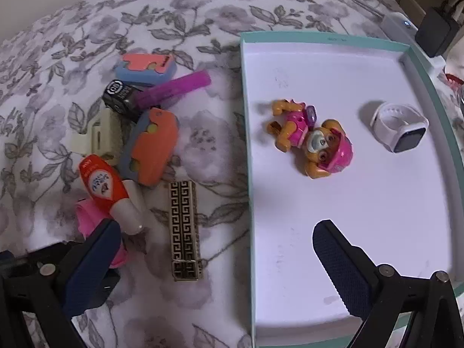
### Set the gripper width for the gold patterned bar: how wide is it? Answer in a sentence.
It's about 0.9 inches across.

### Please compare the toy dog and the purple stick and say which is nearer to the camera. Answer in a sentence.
The toy dog is nearer.

